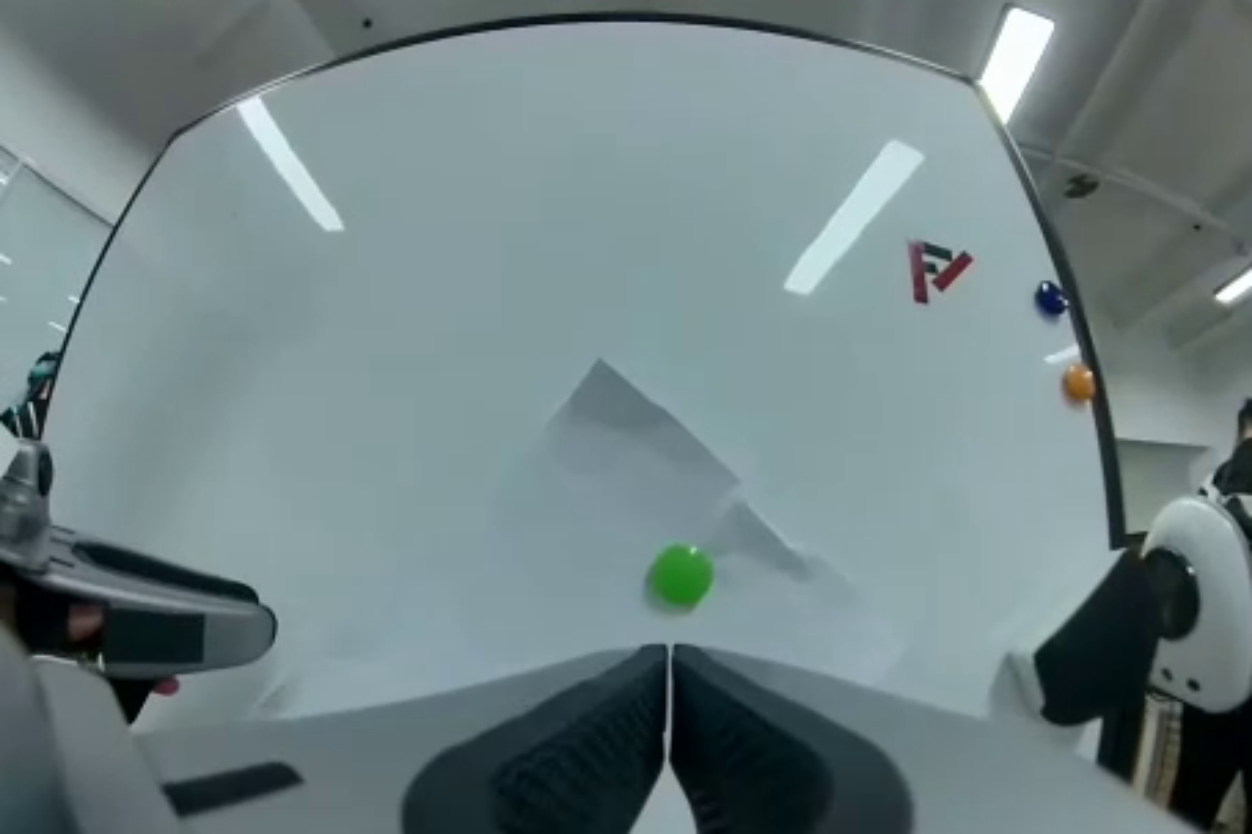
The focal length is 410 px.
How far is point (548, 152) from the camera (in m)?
0.28
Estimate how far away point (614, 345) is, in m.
0.24
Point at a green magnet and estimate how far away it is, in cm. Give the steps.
Pixel: (681, 579)
Edge pixels: (666, 606), (695, 547)
Size in the image = √((695 - 666)² + (606 - 547)²) = 66 px
True size ≈ 3.3 cm
Distance from the camera = focal length × true size / size in the image = 410 × 3.3 / 66 = 20.5 cm
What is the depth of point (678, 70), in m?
0.31
